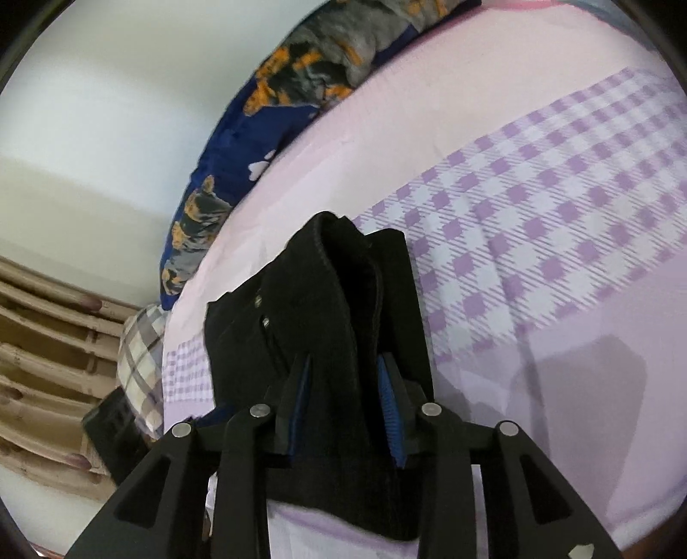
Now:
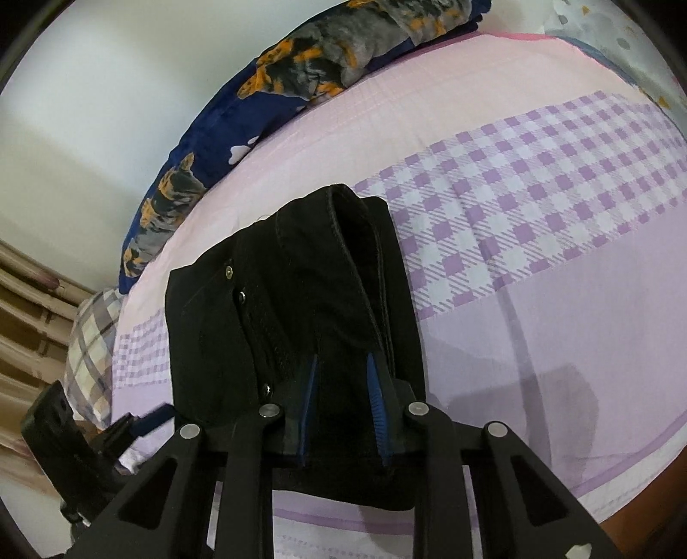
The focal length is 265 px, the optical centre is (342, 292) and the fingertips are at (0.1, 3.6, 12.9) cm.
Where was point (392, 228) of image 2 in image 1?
[408, 264]
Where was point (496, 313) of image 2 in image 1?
[515, 363]
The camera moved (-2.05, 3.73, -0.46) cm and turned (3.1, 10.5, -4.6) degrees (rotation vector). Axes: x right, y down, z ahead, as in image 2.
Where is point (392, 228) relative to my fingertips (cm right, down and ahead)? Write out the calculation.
Match in image 1: (408, 264)
Lens distortion: small
Corrected for the turn = (408, 264) rotated by (-3.1, -10.5, 4.6) degrees = (359, 282)
Shift in y = 282 - 228 = 54 px
Pixels from centre = 282 - 292 = -10 px
Depth = (focal length * move down - pixels from centre * move ahead) / shift = (265 * 3.73 - (-10) * (-0.46)) / 54 = (988.45 - 4.6) / 54 = 983.85 / 54 = 18.2 cm
Right of the camera ~ 3.6 cm
Down from the camera ~ -4.5 cm
From the fingertips = (right, down, depth) - fingertips = (3.6, -4.5, 18.2) - (0.1, 3.6, 12.9) = (3.5, -8.1, 5.3) cm
Between the fingers? no
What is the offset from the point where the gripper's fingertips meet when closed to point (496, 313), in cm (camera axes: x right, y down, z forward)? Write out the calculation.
Match in image 1: (515, 363)
Lens distortion: too large to triangulate
Depth by eye ~ 12.7 cm
Right of the camera ~ 8.4 cm
Down from the camera ~ 1.2 cm
From the fingertips = (right, down, depth) - fingertips = (8.4, 1.2, 12.7) - (0.1, 3.6, 12.9) = (8.3, -2.4, -0.2) cm
Between the fingers? no
